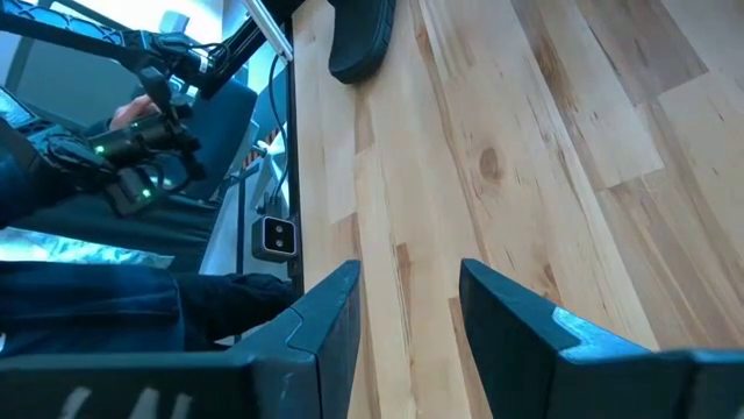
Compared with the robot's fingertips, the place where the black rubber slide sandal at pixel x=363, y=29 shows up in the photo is higher.
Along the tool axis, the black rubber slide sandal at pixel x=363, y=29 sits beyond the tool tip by 40.4 cm.
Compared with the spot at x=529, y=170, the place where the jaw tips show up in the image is lower.
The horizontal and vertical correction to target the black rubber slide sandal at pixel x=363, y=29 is 3.0 cm to the left and 10.0 cm up.
